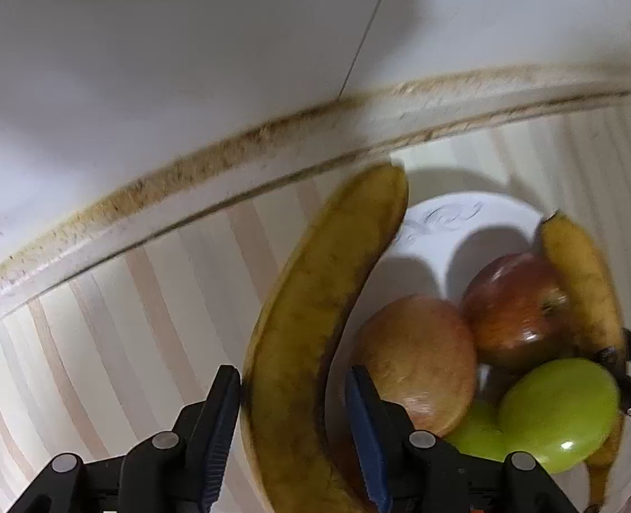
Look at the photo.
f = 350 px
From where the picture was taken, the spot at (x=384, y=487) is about 6cm away.
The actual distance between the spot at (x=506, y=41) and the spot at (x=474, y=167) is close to 8cm.
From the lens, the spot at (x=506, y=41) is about 13cm away.
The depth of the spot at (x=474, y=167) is 19cm.
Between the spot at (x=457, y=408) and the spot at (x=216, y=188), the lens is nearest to the spot at (x=457, y=408).
